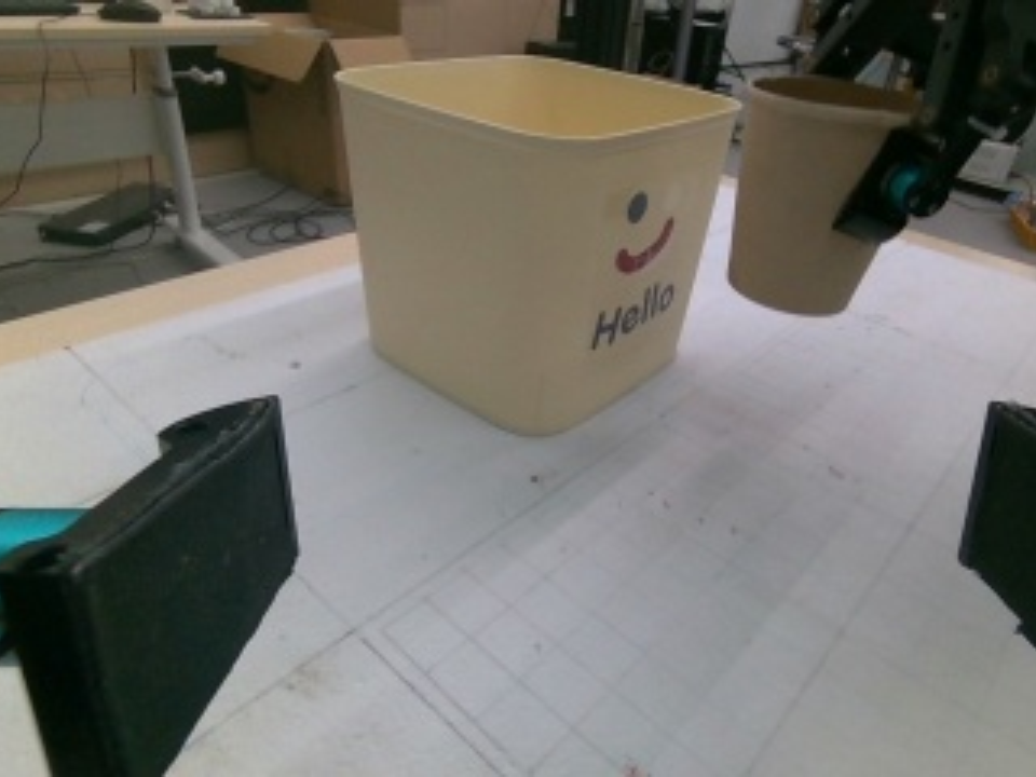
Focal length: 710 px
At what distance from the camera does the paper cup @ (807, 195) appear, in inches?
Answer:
10.6 in.
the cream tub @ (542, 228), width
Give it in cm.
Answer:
17.9 cm.
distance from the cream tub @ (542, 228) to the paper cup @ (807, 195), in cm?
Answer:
10.4 cm.
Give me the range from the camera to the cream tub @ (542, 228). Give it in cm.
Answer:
28.6 cm.
